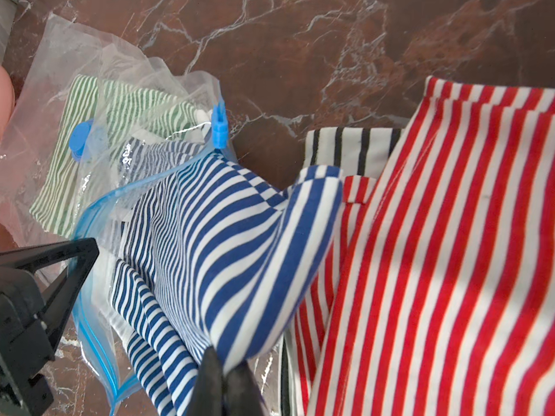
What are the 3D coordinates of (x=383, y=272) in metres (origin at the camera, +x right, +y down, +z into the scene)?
(0.054, 0.032, 0.175)

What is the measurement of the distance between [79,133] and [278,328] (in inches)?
13.71

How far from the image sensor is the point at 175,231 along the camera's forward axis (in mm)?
172

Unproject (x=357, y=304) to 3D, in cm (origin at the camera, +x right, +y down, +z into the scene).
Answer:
(4.2, 5.0, 18.1)

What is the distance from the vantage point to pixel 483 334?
166 mm

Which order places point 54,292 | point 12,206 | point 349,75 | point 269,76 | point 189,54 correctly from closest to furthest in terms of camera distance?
point 54,292
point 349,75
point 269,76
point 189,54
point 12,206

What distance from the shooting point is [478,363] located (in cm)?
16.7

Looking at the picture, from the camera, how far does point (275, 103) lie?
264mm

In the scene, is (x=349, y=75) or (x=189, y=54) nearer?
(x=349, y=75)

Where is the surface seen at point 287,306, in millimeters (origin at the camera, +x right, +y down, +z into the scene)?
(2, 28, 93)

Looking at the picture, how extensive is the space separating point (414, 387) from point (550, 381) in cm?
5.3

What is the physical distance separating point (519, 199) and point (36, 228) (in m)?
0.477

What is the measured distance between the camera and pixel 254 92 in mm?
271

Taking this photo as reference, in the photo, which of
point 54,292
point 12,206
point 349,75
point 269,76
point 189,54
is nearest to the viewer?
point 54,292

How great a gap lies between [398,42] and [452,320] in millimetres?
184

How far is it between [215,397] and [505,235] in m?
0.163

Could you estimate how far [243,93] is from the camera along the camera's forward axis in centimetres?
27.4

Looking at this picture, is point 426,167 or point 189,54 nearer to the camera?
point 426,167

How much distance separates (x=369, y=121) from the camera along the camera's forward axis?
0.240 m

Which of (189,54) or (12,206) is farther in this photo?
(12,206)

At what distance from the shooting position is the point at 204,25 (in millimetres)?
299

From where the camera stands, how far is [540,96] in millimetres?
175

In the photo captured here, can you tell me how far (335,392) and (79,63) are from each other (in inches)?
17.93
